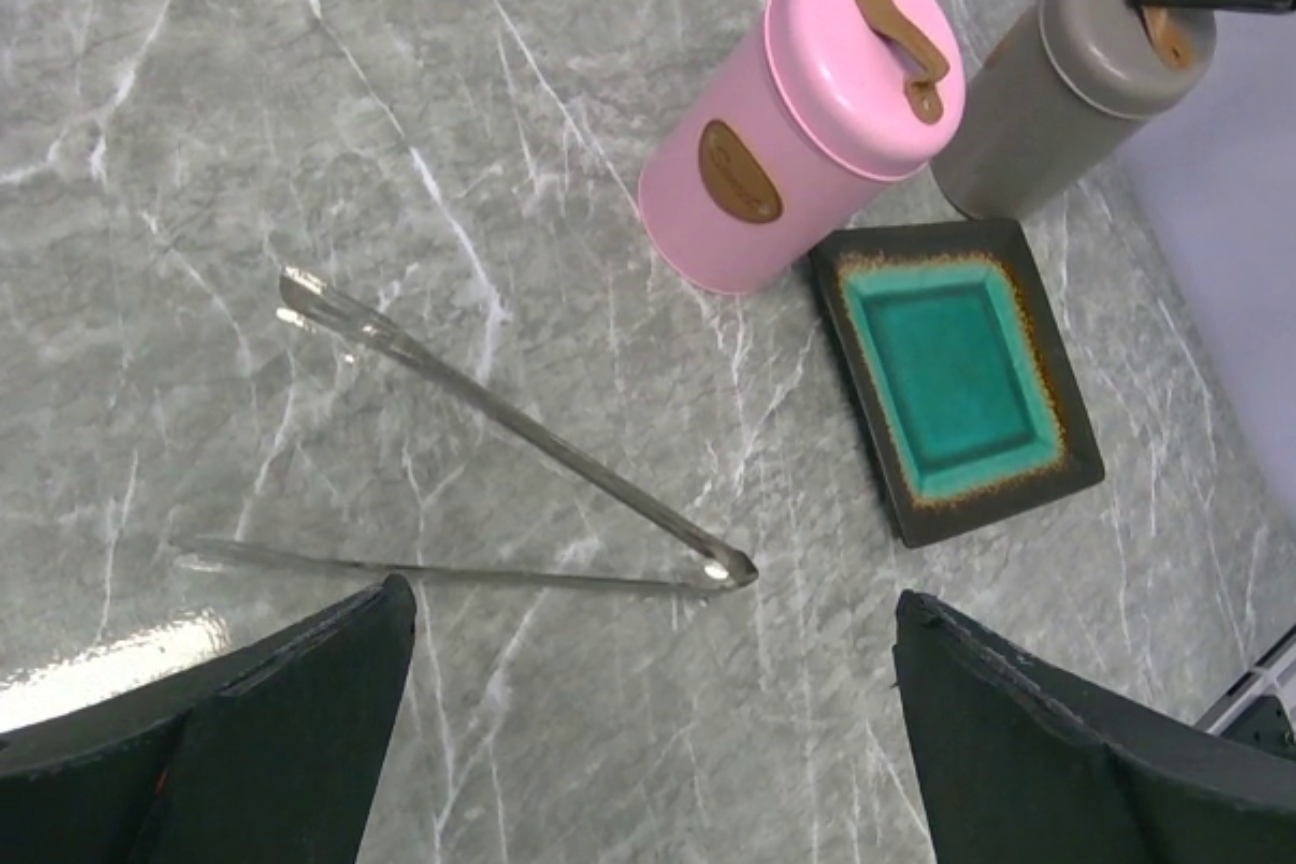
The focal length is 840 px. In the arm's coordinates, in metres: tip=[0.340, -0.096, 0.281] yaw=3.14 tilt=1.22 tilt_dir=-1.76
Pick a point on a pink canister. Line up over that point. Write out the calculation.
Pink canister: pixel (839, 97)
Going straight down, the gripper lands at: (402, 697)
Error right in the image ≈ 0.132 m
Error up in the image ≈ 0.253 m
Image right, in the arm's axes = (cos(yaw), sin(yaw)) = (cos(3.14), sin(3.14)) = (-1.000, 0.002)
Image up, in the arm's axes = (-sin(yaw), cos(yaw)) = (-0.002, -1.000)
Move = error right × image right + error up × image up = 0.132 × (-1.000, 0.002) + 0.253 × (-0.002, -1.000) = (-0.133, -0.253) m
New position = tip + move = (0.340, -0.096) + (-0.133, -0.253) = (0.207, -0.349) m
Length of the move = √((-0.133)² + (-0.253)²) = 0.286 m
Lined up before moving (within 0.02 m)? 0.286 ≥ 0.02, so no
